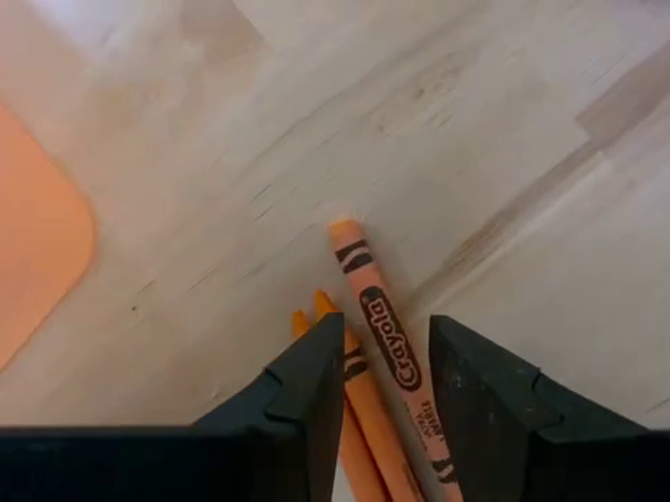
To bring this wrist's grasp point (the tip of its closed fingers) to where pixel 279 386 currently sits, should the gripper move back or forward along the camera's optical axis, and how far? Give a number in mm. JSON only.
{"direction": "back", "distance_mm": 41}

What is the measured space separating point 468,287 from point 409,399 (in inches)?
1.31

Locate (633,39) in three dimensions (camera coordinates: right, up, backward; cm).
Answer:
(7.2, 5.1, -10.6)

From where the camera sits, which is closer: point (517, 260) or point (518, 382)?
point (518, 382)

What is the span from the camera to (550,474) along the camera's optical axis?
5.4 cm

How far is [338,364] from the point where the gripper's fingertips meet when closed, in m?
0.029

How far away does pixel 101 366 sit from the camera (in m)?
0.147

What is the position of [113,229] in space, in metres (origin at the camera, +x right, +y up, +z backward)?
(-0.069, 0.007, -0.143)

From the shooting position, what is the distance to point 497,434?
68 mm

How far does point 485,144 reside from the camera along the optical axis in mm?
116

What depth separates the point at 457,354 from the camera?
0.083 meters

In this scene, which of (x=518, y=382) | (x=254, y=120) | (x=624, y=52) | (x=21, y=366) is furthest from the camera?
(x=21, y=366)

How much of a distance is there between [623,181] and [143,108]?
135mm

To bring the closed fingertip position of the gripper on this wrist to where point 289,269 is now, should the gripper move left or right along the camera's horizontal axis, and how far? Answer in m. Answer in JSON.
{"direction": "left", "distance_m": 0.026}

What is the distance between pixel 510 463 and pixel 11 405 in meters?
0.166

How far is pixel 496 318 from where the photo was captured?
0.118m

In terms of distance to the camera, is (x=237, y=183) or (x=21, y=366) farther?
(x=21, y=366)

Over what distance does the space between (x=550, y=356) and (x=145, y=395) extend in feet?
0.396

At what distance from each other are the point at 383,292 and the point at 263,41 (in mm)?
78

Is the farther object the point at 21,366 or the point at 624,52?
the point at 21,366

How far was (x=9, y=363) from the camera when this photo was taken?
0.510ft

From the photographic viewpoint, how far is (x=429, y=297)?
121 mm

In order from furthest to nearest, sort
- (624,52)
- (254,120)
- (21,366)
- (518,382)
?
(21,366) > (254,120) > (624,52) > (518,382)

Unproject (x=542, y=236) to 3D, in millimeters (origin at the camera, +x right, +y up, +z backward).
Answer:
(53, 4, -114)

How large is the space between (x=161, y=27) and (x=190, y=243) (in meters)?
0.065

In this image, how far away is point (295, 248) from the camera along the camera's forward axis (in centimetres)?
12.9

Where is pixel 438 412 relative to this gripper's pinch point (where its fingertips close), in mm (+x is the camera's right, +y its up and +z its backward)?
(9, -14, 14)
